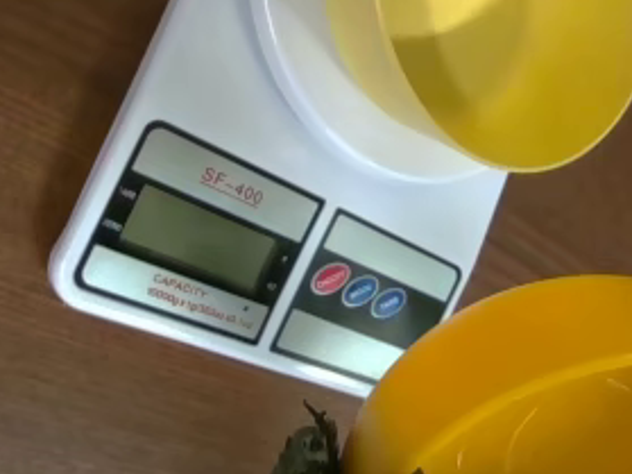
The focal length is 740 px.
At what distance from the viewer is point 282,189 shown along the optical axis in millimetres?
248

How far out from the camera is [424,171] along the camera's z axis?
261mm

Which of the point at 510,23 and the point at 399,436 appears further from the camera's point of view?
the point at 510,23

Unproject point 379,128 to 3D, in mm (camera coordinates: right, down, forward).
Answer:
(22, -37, 246)

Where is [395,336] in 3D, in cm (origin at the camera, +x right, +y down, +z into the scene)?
(3.1, 3.9, 28.8)

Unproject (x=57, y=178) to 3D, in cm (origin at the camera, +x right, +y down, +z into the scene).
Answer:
(-7.9, -1.8, 23.2)

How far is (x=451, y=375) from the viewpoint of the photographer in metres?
0.09

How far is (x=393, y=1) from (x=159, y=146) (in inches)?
3.51

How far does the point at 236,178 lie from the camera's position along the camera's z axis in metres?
0.24

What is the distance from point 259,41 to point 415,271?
0.11 m

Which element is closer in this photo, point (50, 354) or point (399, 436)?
point (399, 436)

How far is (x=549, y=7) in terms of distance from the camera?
26.4 cm

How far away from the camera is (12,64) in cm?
22.1

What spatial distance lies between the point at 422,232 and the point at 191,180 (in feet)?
0.31

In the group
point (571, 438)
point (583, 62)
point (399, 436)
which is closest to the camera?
point (399, 436)

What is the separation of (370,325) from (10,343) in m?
0.12

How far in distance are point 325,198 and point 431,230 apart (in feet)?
0.17

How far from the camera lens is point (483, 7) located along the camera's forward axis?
258 mm

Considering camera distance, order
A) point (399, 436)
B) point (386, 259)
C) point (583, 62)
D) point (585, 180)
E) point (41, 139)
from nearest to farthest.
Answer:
point (399, 436) → point (41, 139) → point (583, 62) → point (386, 259) → point (585, 180)

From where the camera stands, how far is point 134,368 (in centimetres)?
25.4

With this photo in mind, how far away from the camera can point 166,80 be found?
0.22 metres

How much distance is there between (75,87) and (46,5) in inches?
1.00
